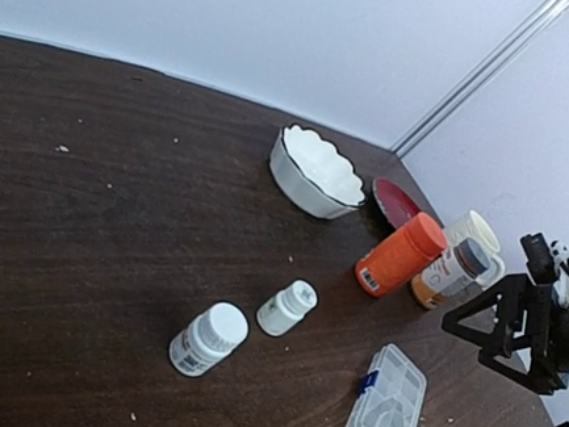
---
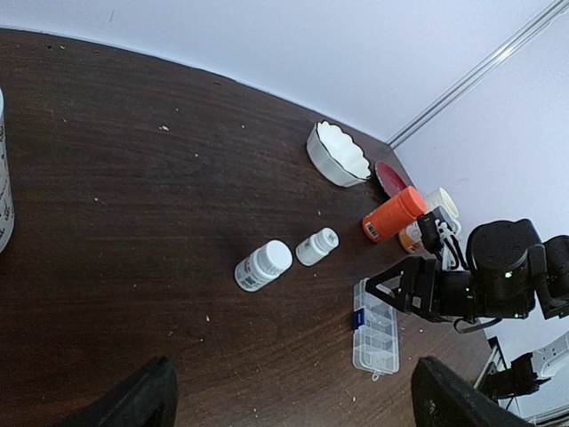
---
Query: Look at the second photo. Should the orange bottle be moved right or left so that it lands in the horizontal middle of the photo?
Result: left
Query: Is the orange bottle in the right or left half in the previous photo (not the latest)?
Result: right
